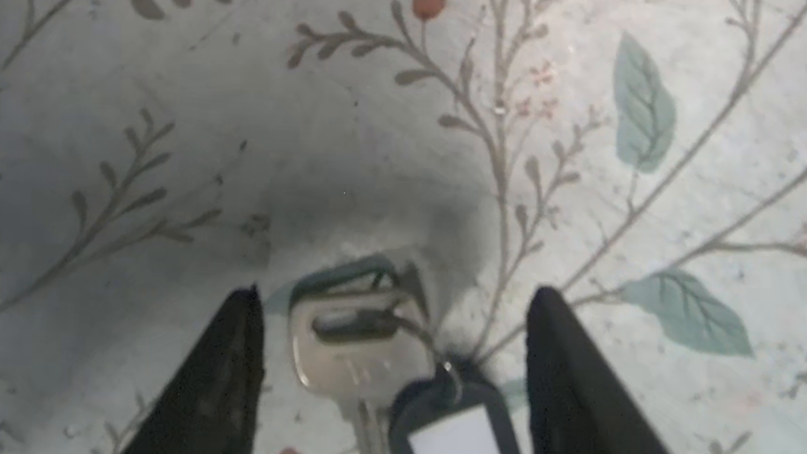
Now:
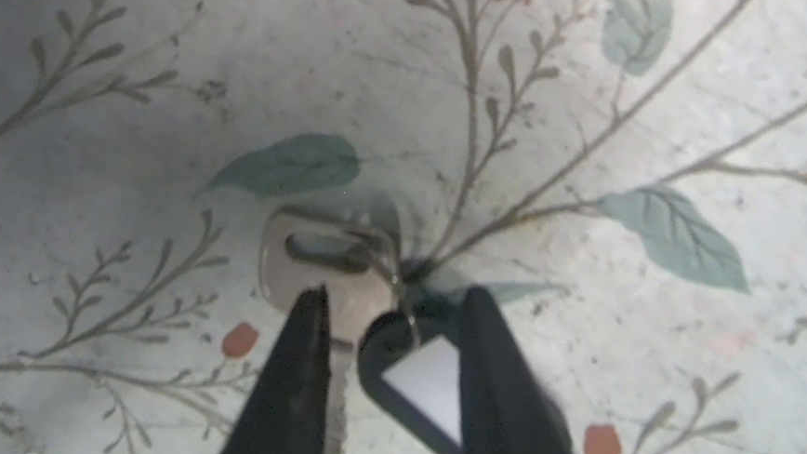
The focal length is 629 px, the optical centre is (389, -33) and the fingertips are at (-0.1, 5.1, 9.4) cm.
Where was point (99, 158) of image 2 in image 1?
[141, 302]
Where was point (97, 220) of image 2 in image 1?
[138, 364]
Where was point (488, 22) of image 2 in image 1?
[515, 137]
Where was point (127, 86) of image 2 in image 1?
[171, 228]
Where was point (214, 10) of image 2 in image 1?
[257, 148]
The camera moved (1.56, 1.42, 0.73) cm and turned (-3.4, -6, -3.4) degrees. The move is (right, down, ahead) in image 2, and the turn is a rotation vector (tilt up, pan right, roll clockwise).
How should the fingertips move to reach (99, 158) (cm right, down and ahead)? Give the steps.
Match in image 1: (141, 302)
Lens distortion: small
With the camera's turn undone = (141, 302) rotated by (3.4, 6, 3.4) degrees = (203, 232)
Parallax in x = 203 − 99 = 104 px
Pixels from centre = 203 − 389 = -186 px
Depth = (focal length × move right − pixels from centre × move ahead) ÷ parallax = (629 × 1.56 − (-186) × 0.73) ÷ 104 = (981.24 − (-135.78)) ÷ 104 = 1117.02 ÷ 104 = 10.7 cm
Right of the camera ≈ -5.0 cm
Down from the camera ≈ 3.1 cm
Offset = (right, down, depth) − fingertips = (-5.0, 3.1, 10.7) − (-0.1, 5.1, 9.4) = (-4.9, -2.0, 1.3) cm
Between the fingers? no
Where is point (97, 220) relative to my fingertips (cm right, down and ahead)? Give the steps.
Match in image 1: (138, 364)
Lens distortion: small
With the camera's turn undone = (138, 364) rotated by (3.4, 6, 3.4) degrees = (198, 288)
Parallax in x = 198 − 97 = 101 px
Pixels from centre = 198 − 389 = -191 px
Depth = (focal length × move right − pixels from centre × move ahead) ÷ parallax = (629 × 1.56 − (-191) × 0.73) ÷ 101 = (981.24 − (-139.43)) ÷ 101 = 1120.67 ÷ 101 = 11.1 cm
Right of the camera ≈ -5.2 cm
Down from the camera ≈ 4.2 cm
Offset = (right, down, depth) − fingertips = (-5.2, 4.2, 11.1) − (-0.1, 5.1, 9.4) = (-5.1, -0.9, 1.7) cm
Between the fingers? no
